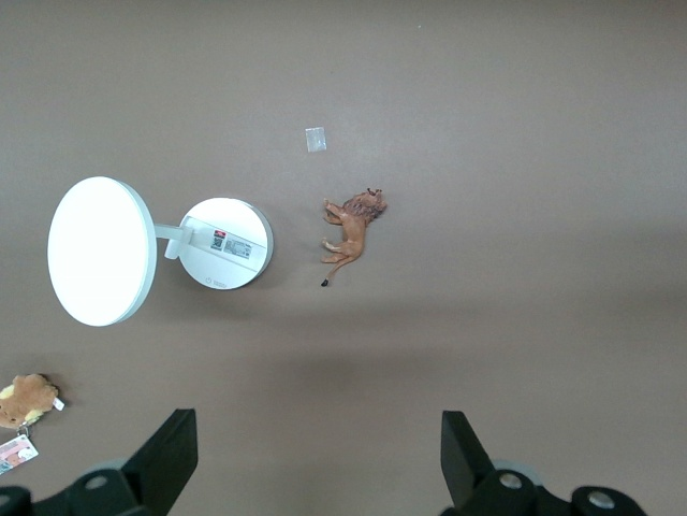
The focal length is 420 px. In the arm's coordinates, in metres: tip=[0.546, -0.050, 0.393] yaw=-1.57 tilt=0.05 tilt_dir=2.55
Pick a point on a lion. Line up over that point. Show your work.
Lion: at (366, 206)
Where the gripper would land: (348, 269)
Offset right in the image ≈ 0.024 m
Offset up in the image ≈ 0.083 m
Image right, in the arm's axes = (cos(yaw), sin(yaw)) = (cos(-1.57), sin(-1.57)) = (0.001, -1.000)
Image up, in the arm's axes = (-sin(yaw), cos(yaw)) = (1.000, 0.001)
Move = offset right × image right + offset up × image up = 0.024 × (0.001, -1.000) + 0.083 × (1.000, 0.001) = (0.083, -0.024) m
New position = tip + move = (0.546, -0.050) + (0.083, -0.024) = (0.629, -0.074) m
Distance to move = √(0.083² + (-0.024)²) = 0.086 m
Lined up to begin with (within 0.02 m)? 0.086 ≥ 0.02, so no
